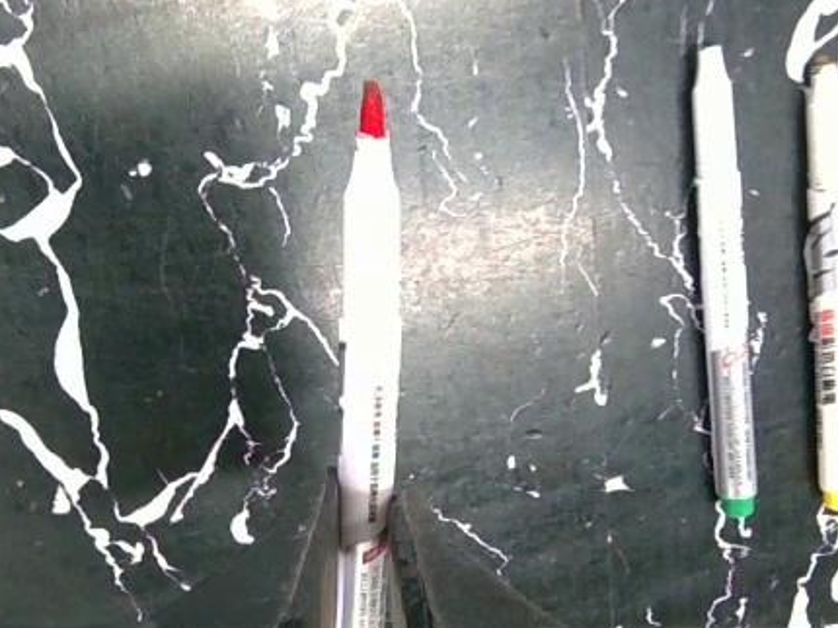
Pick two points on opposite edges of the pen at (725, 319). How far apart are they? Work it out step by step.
Physical span ≈ 12.7 cm
Edge pixels: (709, 47), (737, 517)
Apparent span = √((737 - 709)² + (517 - 47)²) = 471 px
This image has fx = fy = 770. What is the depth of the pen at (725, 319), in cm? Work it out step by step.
Distance = focal length × physical span / apparent span = 770 × 12.7 / 471 = 20.8 cm
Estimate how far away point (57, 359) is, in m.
0.174
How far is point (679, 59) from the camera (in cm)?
17.7
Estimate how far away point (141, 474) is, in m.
0.189
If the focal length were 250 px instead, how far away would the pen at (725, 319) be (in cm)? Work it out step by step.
Distance = focal length × physical span / apparent span = 250 × 12.7 / 471 = 6.7 cm
